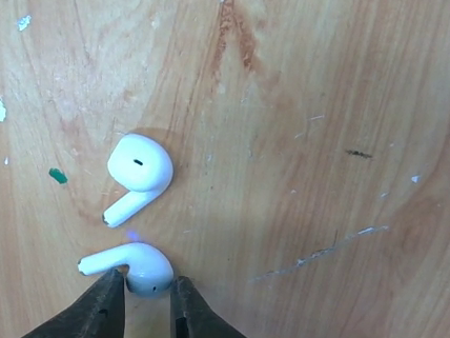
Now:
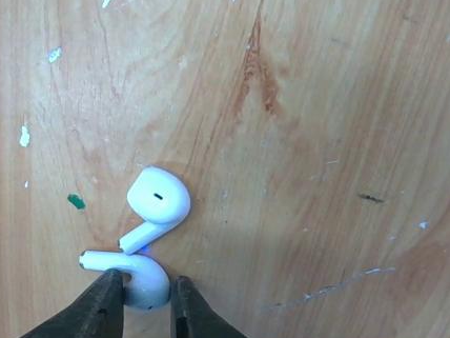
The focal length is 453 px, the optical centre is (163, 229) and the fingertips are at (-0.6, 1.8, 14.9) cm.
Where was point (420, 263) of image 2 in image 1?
[413, 220]
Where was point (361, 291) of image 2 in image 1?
[354, 252]
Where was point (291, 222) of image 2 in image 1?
[278, 184]
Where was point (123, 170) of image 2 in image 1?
[103, 139]
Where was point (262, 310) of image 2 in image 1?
[254, 278]
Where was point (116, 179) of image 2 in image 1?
[96, 150]
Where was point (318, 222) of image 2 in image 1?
[306, 182]
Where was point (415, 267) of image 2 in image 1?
[409, 225]
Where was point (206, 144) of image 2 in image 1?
[185, 107]
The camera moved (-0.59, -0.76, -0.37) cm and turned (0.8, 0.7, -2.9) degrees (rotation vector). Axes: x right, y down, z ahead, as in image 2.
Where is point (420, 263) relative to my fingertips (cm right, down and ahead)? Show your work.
Same point in image 1: (413, 220)
Lens distortion: small
Corrected for the turn = (413, 220) rotated by (-0.8, -0.7, 2.9) degrees = (406, 239)
Parallax in y = 239 - 263 = -24 px
Pixels from centre = 239 - 229 = 10 px
Depth = (focal length * move down - pixels from centre * move ahead) / parallax = (453 * (-0.76) - 10 * (-0.37)) / (-24) = (-344.28 - (-3.7)) / (-24) = -340.58 / (-24) = 14.2 cm
Right of the camera = (x - centre x) * depth / focal length = (420 - 163) * 14.2 / 453 = 8.1 cm
Down from the camera = (y - centre y) * depth / focal length = (263 - 229) * 14.2 / 453 = 1.1 cm
Offset = (right, down, depth) - fingertips = (8.1, 1.1, 14.2) - (-0.6, 1.8, 14.9) = (8.7, -0.7, -0.7) cm
If I closed now, would that point be between the fingertips? no
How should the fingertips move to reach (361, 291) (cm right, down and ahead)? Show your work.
Same point in image 1: (354, 252)
Lens distortion: small
Corrected for the turn = (354, 252) rotated by (-0.8, -0.7, 2.9) degrees = (346, 268)
Parallax in y = 268 - 291 = -23 px
Pixels from centre = 268 - 229 = 39 px
Depth = (focal length * move down - pixels from centre * move ahead) / parallax = (453 * (-0.76) - 39 * (-0.37)) / (-23) = (-344.28 - (-14.43)) / (-23) = -329.85 / (-23) = 14.3 cm
Right of the camera = (x - centre x) * depth / focal length = (361 - 163) * 14.3 / 453 = 6.3 cm
Down from the camera = (y - centre y) * depth / focal length = (291 - 229) * 14.3 / 453 = 2.0 cm
Offset = (right, down, depth) - fingertips = (6.3, 2.0, 14.3) - (-0.6, 1.8, 14.9) = (6.9, 0.2, -0.6) cm
If I closed now, would that point be between the fingertips? no
